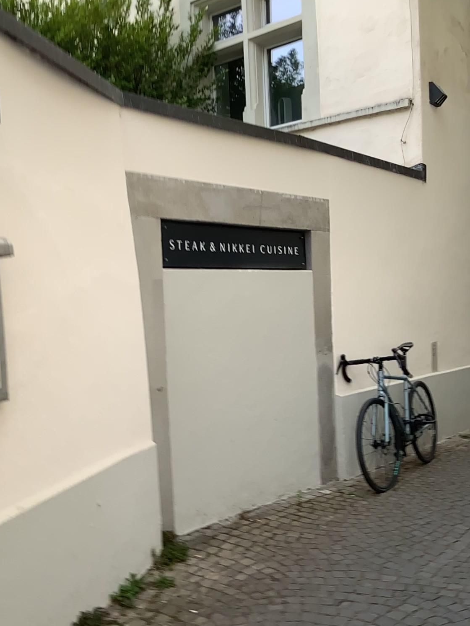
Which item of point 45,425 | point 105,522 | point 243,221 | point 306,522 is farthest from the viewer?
point 243,221

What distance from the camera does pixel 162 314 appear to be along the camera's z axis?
12.8 feet

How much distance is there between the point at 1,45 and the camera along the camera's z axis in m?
2.63

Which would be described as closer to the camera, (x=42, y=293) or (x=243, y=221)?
(x=42, y=293)

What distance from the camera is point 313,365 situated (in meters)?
4.92

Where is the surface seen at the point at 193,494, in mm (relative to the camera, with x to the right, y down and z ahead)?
(-250, 1096, 4034)

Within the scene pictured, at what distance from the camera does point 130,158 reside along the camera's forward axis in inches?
144

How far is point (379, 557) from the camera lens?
3.61 m

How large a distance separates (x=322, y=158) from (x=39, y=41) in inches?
99.7

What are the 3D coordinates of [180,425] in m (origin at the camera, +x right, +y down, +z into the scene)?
(-0.32, 0.66, 3.96)

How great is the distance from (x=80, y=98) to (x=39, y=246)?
901mm

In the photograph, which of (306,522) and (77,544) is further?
(306,522)

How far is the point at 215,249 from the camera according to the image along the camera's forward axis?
4.38 m

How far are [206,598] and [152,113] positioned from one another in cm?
259

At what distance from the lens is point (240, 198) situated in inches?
172

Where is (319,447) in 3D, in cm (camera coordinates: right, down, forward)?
(62, 99, 496)

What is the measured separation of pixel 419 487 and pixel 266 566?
6.03 feet

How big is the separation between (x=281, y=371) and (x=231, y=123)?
170 cm

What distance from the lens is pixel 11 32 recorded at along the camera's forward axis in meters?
2.68

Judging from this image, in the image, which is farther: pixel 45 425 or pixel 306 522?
pixel 306 522

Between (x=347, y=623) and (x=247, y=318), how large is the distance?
209 centimetres

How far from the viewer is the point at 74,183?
10.4ft

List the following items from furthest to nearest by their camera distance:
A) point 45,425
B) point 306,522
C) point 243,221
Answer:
point 243,221
point 306,522
point 45,425
